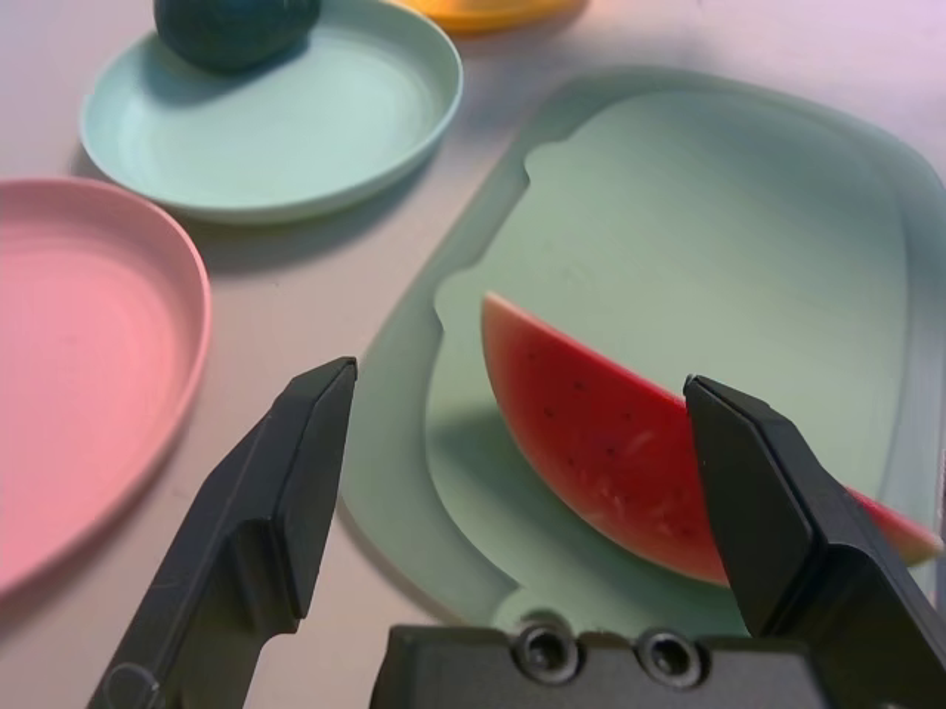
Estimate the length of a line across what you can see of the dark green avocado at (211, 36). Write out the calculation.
Actual span ≈ 8.0 cm
Edges: (160, 36), (305, 36)
Span in the image = 305 − 160 = 145 px
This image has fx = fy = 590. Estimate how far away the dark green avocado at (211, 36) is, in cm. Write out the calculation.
Depth = focal length × actual span / span in the image = 590 × 8.0 / 145 = 32.6 cm
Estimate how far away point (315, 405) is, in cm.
10.1
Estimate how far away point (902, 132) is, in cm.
31.3
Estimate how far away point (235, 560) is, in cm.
7.8
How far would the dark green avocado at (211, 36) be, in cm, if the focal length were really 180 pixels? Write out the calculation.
Depth = focal length × actual span / span in the image = 180 × 8.0 / 145 = 9.9 cm
